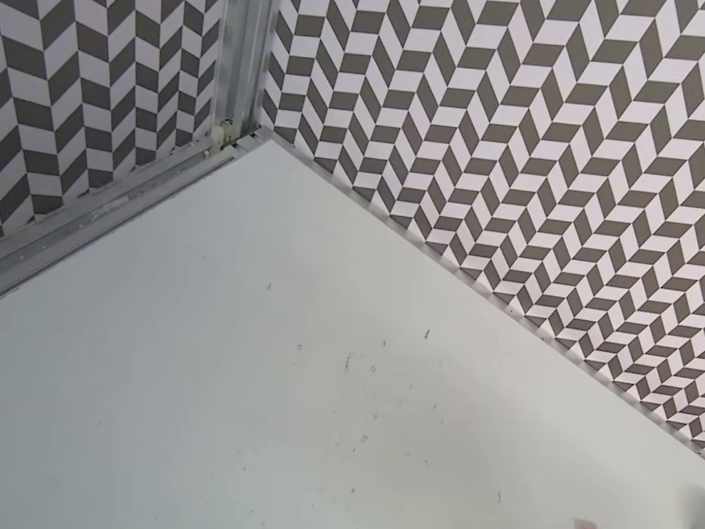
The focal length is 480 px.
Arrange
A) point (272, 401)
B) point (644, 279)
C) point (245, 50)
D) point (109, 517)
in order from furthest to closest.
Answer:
point (245, 50) → point (644, 279) → point (272, 401) → point (109, 517)

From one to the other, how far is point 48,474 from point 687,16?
53.5cm

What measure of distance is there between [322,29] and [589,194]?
293 mm

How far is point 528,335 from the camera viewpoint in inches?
21.91

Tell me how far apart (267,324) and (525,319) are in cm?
29.7

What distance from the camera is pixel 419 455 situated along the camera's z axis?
411 mm

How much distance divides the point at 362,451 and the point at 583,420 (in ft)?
0.92

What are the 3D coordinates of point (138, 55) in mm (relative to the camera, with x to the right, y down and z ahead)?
(-145, -139, 473)

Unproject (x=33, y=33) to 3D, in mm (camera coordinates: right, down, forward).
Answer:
(-175, -121, 403)

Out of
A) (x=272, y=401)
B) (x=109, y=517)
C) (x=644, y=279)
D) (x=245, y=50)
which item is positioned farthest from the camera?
(x=245, y=50)

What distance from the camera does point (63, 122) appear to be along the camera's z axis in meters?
0.45

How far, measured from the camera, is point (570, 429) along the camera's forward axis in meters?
0.49

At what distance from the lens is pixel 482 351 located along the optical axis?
0.52 m

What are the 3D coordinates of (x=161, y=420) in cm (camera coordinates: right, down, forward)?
(-12.5, 10.5, 38.0)

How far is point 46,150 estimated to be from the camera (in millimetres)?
454

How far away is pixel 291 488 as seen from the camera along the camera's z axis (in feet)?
1.20

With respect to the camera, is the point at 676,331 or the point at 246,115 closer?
the point at 676,331

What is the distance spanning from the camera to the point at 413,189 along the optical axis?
1.836ft

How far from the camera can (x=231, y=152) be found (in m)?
0.58

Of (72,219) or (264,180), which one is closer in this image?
(72,219)

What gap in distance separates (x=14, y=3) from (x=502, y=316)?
432 mm

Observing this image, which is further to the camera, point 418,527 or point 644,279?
point 644,279

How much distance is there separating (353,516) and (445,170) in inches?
13.24
